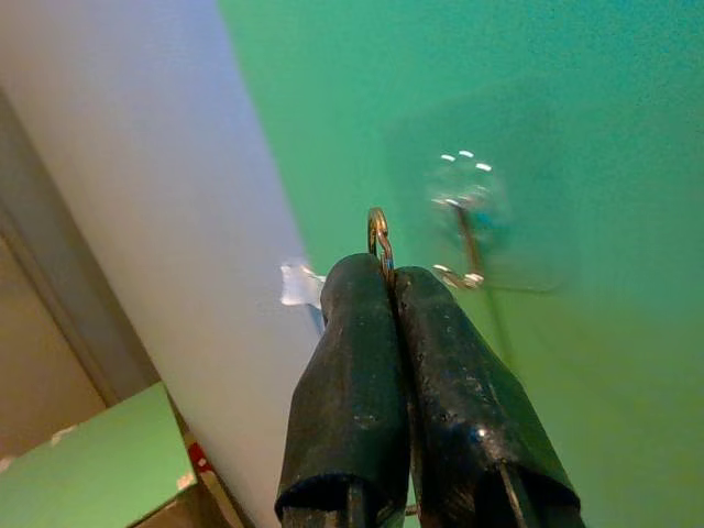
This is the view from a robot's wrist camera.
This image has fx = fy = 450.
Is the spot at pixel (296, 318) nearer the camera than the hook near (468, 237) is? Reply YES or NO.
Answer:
NO.
